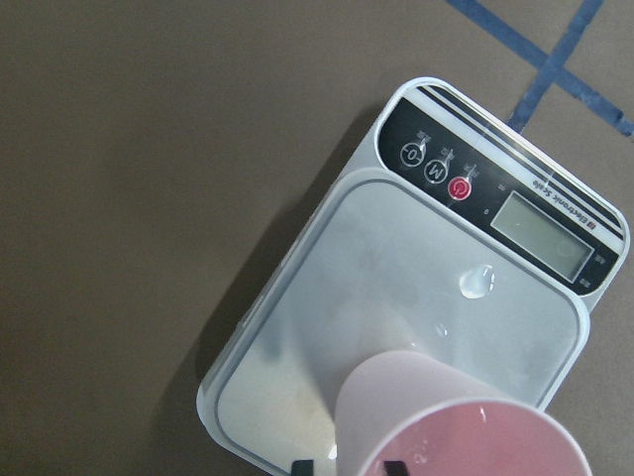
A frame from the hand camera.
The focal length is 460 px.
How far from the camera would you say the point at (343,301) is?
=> 21.3cm
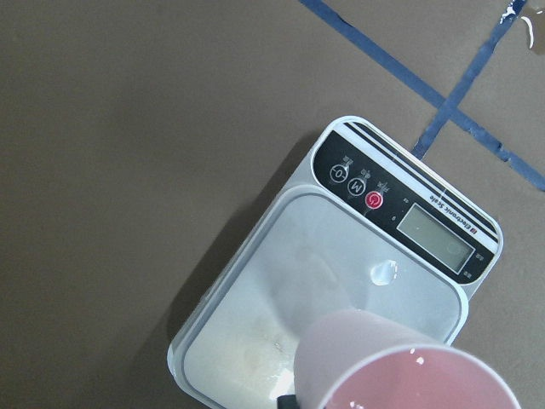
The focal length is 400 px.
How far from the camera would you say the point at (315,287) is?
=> 24.3cm
